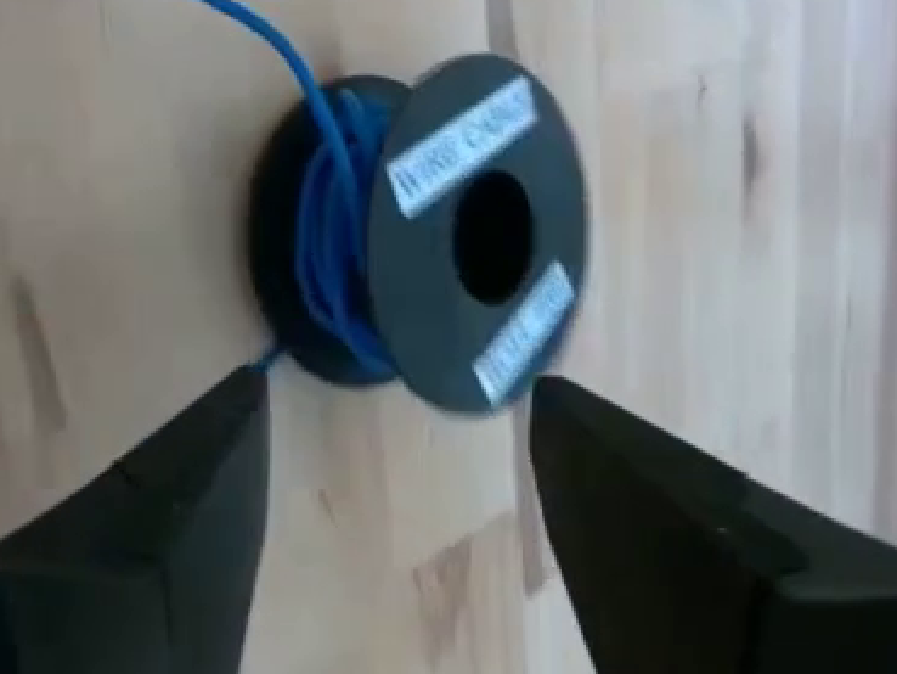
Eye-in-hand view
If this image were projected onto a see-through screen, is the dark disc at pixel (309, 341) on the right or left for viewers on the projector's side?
Left
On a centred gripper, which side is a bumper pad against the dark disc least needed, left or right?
Right
